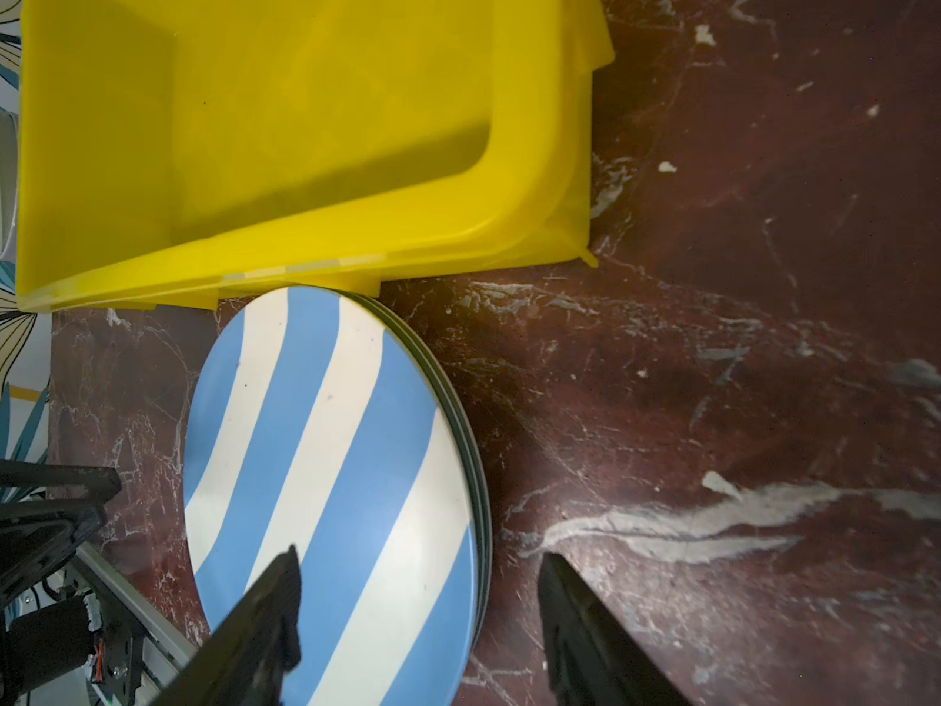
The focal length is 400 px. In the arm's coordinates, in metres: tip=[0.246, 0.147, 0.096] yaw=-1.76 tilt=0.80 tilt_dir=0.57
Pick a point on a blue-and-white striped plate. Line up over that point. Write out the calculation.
Blue-and-white striped plate: pixel (325, 459)
Going straight down, the gripper lands at: (529, 490)
Gap right in the picture ≈ -0.089 m
Gap up in the picture ≈ 0.007 m
Picture right, in the arm's axes = (cos(yaw), sin(yaw)) = (cos(-1.76), sin(-1.76)) = (-0.188, -0.982)
Picture up, in the arm's axes = (-sin(yaw), cos(yaw)) = (0.982, -0.188)
Move = gap right × picture right + gap up × picture up = -0.089 × (-0.188, -0.982) + 0.007 × (0.982, -0.188) = (0.024, 0.086) m
Goal = tip + move = (0.246, 0.147) + (0.024, 0.086) = (0.270, 0.233) m
Distance to move = √(0.024² + 0.086²) = 0.089 m
Lined up already (within 0.02 m)? 0.089 ≥ 0.02, so no
